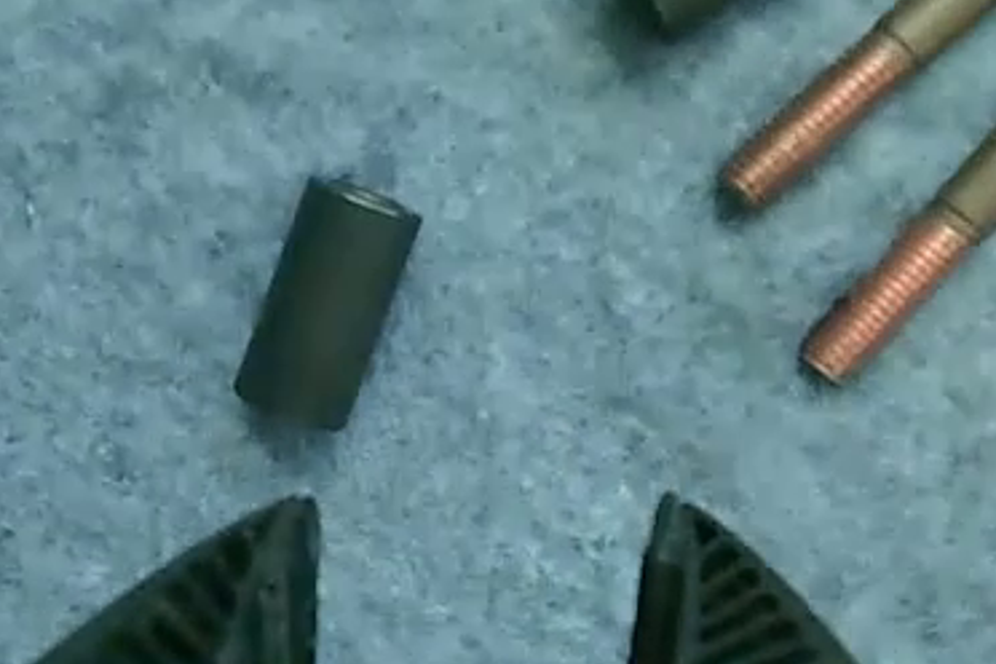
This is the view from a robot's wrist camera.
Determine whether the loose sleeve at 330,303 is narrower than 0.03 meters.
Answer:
Yes
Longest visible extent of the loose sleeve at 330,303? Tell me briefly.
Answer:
0.036 meters, roughly.
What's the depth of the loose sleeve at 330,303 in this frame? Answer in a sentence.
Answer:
The camera is 0.171 meters from the loose sleeve at 330,303.
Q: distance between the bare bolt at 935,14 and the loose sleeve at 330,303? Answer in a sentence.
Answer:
The distance is about 0.092 meters.
